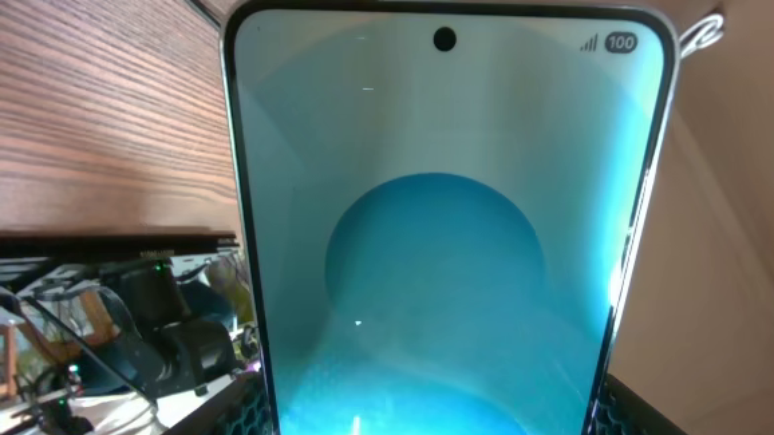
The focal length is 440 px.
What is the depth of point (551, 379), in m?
0.087
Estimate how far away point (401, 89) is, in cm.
6.8
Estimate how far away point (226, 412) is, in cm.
7.8
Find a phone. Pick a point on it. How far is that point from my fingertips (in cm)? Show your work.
Where the fingertips would meet: at (425, 395), depth ~ 9.5 cm
Phone: at (447, 125), depth ~ 7.0 cm
Forward = object depth - fingertip depth = 7.0 - 9.5 = -2.5 cm
Right of the fingertips ~ 0.4 cm
Down from the fingertips ~ -5.2 cm
Total distance = sqrt(forward**2 + right**2 + down**2) = sqrt((-2.5)**2 + 0.4**2 + (-5.2)**2) = 5.8 cm
